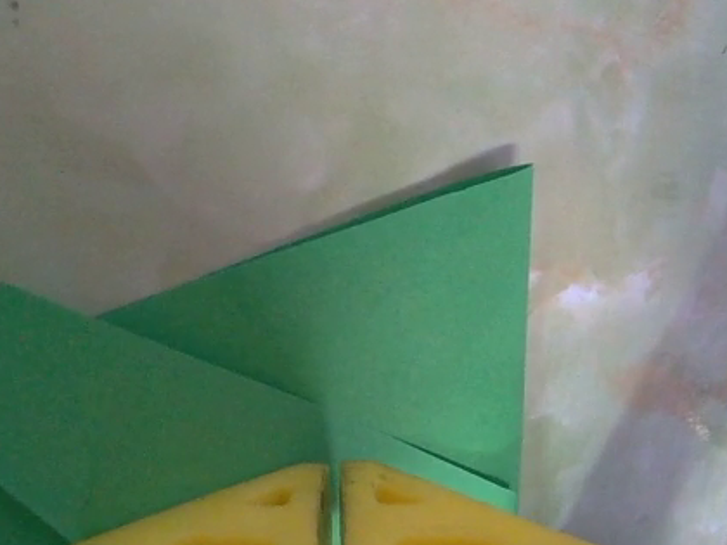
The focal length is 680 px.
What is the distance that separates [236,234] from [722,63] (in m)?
0.124

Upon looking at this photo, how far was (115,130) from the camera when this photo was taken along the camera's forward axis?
6.2cm

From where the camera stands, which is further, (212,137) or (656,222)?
(656,222)

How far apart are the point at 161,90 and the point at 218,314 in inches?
0.96

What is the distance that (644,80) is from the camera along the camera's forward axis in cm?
12.7

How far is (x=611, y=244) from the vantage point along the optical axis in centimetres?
13.5

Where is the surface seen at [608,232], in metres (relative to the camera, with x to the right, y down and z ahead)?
(0.047, -0.008, 0.133)

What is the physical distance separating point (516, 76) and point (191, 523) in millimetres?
75

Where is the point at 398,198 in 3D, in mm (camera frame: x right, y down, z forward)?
(5, -10, 91)

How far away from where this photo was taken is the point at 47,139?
0.191ft

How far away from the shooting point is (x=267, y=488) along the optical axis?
80 mm

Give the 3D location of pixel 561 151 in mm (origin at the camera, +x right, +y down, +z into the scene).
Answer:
(33, -20, 115)

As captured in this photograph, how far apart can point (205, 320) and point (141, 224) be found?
0.042ft

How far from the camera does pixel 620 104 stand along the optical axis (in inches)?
4.86

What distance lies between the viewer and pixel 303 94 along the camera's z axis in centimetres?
7.6

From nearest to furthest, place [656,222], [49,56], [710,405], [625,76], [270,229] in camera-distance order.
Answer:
1. [49,56]
2. [270,229]
3. [625,76]
4. [656,222]
5. [710,405]

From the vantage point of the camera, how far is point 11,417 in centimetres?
6.0

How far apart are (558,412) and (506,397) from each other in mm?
27

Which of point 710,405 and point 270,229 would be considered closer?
point 270,229

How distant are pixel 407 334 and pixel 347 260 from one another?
0.66 inches

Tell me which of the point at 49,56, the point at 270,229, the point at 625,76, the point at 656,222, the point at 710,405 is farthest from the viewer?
the point at 710,405

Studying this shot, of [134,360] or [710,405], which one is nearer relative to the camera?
[134,360]

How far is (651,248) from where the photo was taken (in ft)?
0.486
